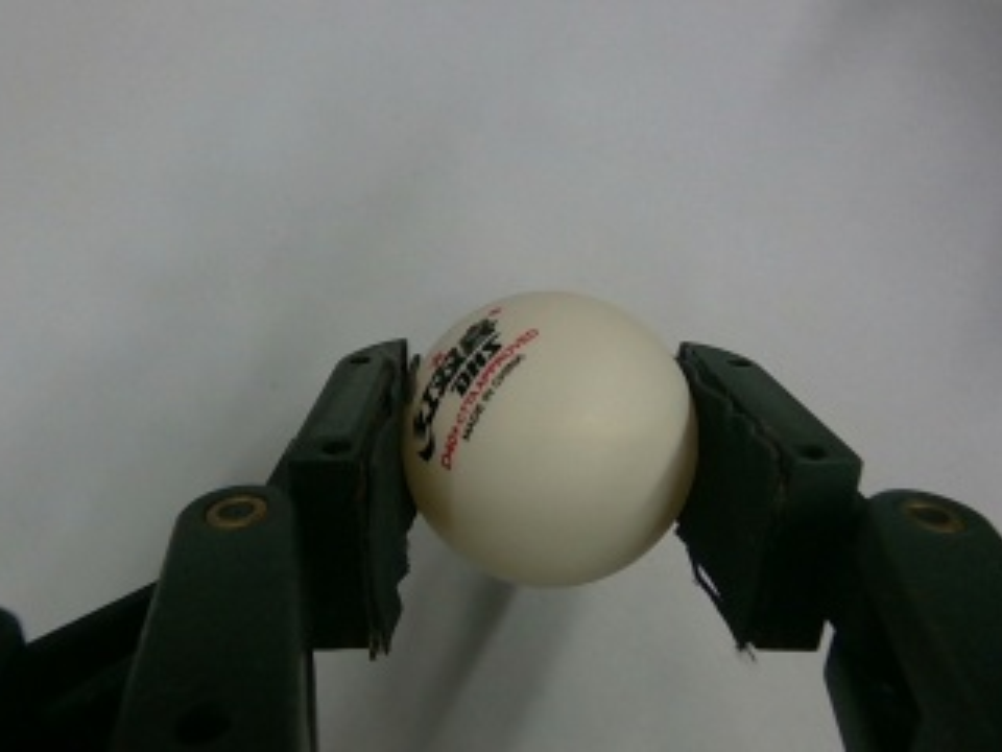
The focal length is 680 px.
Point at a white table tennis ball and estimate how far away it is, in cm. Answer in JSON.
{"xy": [549, 418], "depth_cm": 7.0}
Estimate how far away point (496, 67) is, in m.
0.17
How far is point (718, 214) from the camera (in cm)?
16.8
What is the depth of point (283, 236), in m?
0.16
